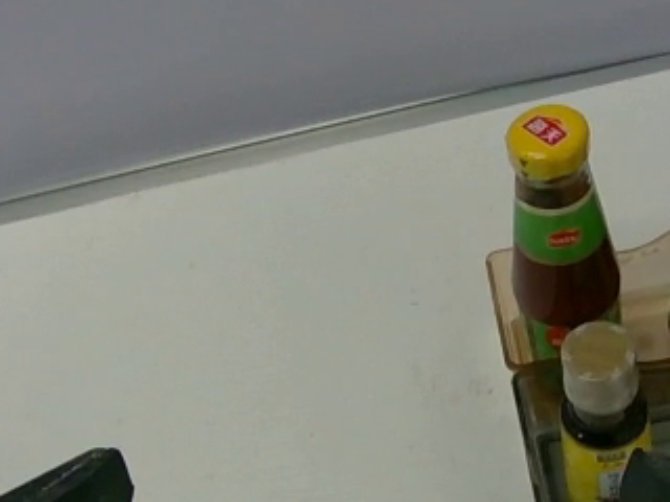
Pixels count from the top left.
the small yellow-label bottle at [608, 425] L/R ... right
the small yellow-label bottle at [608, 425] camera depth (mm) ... 330
